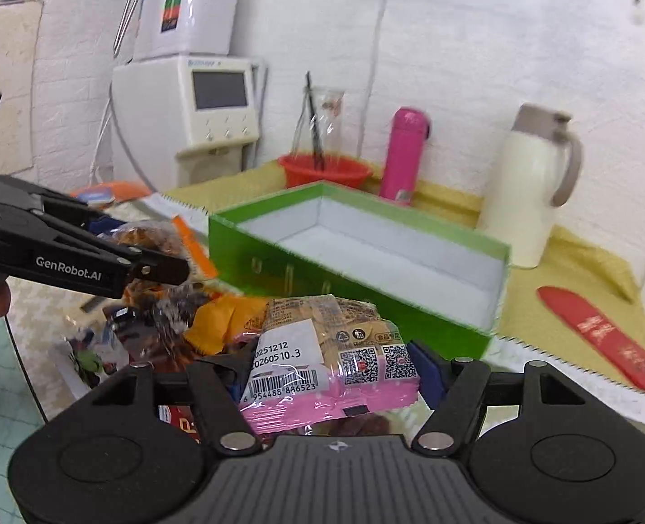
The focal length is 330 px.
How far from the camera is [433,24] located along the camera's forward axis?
0.508 metres

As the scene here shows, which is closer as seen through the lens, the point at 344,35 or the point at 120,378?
the point at 120,378

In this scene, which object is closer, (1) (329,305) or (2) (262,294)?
(1) (329,305)

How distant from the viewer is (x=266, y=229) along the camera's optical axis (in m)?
0.410

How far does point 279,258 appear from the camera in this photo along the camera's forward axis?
0.282 m

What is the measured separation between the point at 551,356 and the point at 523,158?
302 millimetres

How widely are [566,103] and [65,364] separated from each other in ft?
2.480

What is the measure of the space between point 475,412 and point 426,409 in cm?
18.6

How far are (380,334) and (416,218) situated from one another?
319 mm

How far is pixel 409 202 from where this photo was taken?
60.9cm

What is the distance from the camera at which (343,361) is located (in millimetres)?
110

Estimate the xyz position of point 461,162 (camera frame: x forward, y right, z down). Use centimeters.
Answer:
(58.9, 26.5, -19.2)

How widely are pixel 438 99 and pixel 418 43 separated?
12.6 cm

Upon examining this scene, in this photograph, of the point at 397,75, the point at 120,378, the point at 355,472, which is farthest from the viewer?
the point at 397,75

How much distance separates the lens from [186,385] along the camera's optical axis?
8.2 cm

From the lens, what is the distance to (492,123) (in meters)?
0.528

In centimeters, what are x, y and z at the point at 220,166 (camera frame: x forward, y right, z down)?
(81.3, -26.1, -24.3)

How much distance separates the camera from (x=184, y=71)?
0.594 metres

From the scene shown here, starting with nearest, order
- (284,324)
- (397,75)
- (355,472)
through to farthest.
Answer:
(355,472) → (284,324) → (397,75)

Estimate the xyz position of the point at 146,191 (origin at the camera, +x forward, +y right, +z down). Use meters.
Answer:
(0.761, -0.447, -0.177)

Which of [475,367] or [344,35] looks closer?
[475,367]

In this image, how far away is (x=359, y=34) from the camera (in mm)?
597

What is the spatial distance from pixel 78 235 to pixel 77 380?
0.120 metres
